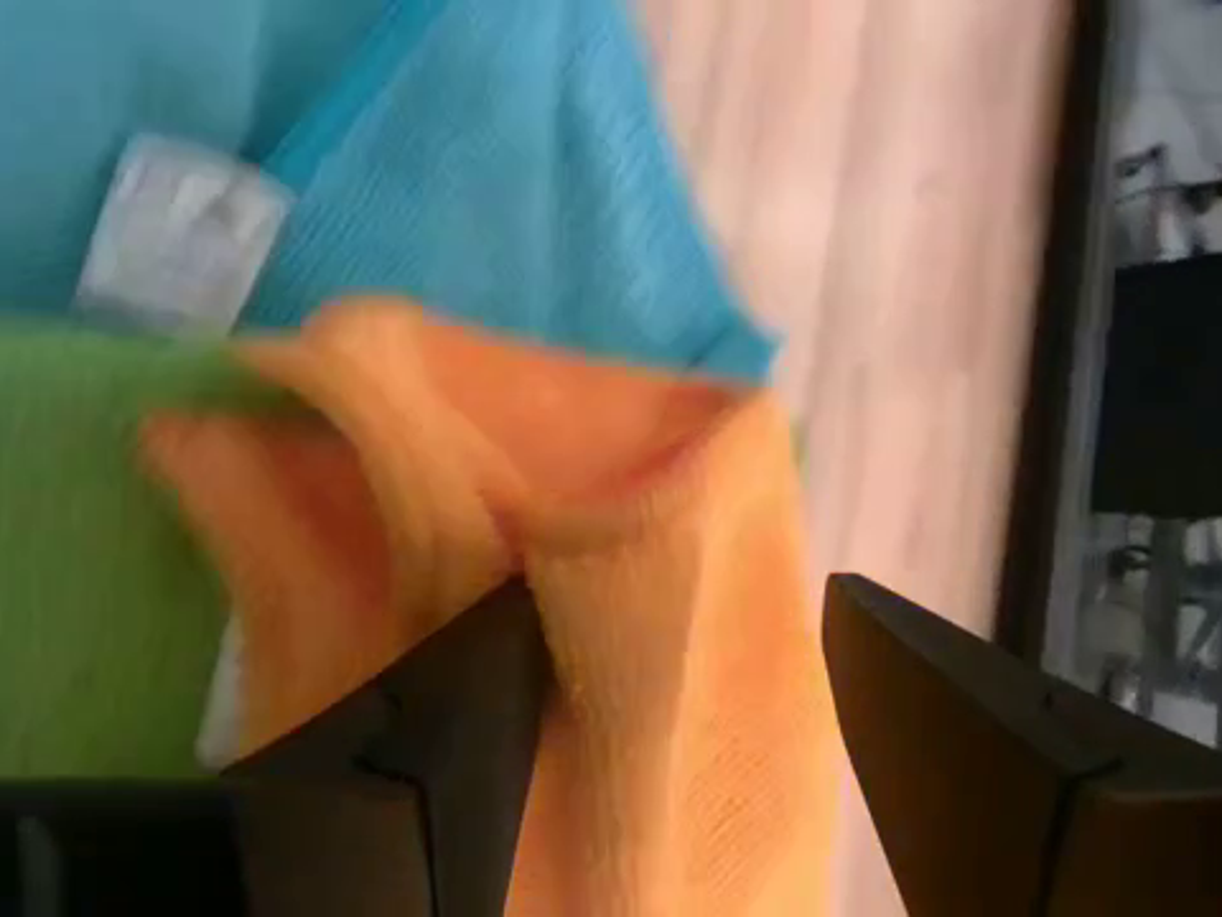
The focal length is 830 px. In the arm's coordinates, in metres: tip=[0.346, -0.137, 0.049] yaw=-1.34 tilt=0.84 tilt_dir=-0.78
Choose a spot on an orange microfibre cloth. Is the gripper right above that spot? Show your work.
Orange microfibre cloth: at (510, 459)
Where the gripper would land: (693, 602)
Offset right in the image ≈ -0.013 m
Offset up in the image ≈ 0.019 m
Image right, in the arm's axes = (cos(yaw), sin(yaw)) = (cos(-1.34), sin(-1.34)) = (0.229, -0.973)
Image up, in the arm's axes = (-sin(yaw), cos(yaw)) = (0.973, 0.229)
Move = offset right × image right + offset up × image up = -0.013 × (0.229, -0.973) + 0.019 × (0.973, 0.229) = (0.016, 0.017) m
Target = tip + move = (0.346, -0.137) + (0.016, 0.017) = (0.362, -0.120) m
Distance to move = √(0.016² + 0.017²) = 0.023 m
Lined up (within 0.02 m)? 0.023 ≥ 0.02, so no
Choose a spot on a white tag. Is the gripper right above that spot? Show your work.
White tag: at (194, 215)
Where the gripper would land: (693, 602)
Offset right in the image ≈ -0.052 m
Offset up in the image ≈ 0.050 m
Image right, in the arm's axes = (cos(yaw), sin(yaw)) = (cos(-1.34), sin(-1.34)) = (0.229, -0.973)
Image up, in the arm's axes = (-sin(yaw), cos(yaw)) = (0.973, 0.229)
Move = offset right × image right + offset up × image up = -0.052 × (0.229, -0.973) + 0.050 × (0.973, 0.229) = (0.037, 0.062) m
Target = tip + move = (0.346, -0.137) + (0.037, 0.062) = (0.383, -0.075) m
Distance to move = √(0.037² + 0.062²) = 0.072 m
Lined up (within 0.02 m)? 0.072 ≥ 0.02, so no
